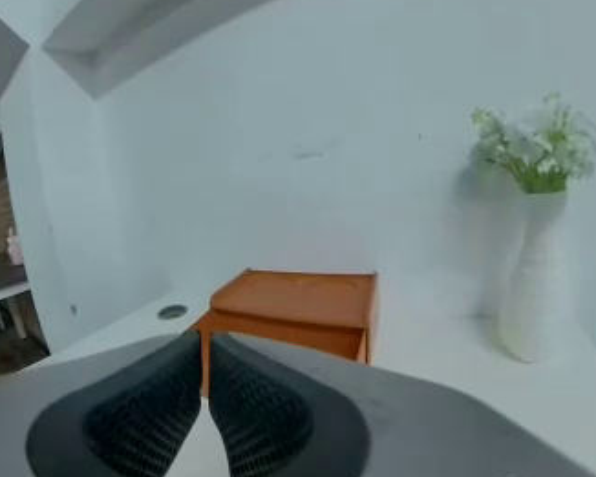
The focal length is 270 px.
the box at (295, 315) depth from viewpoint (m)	0.420
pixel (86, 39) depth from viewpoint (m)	0.482
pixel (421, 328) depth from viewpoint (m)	0.502
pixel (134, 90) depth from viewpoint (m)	0.557
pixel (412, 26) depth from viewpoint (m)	0.374
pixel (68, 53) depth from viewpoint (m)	0.495
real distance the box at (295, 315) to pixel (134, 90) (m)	0.655
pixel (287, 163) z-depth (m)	0.500
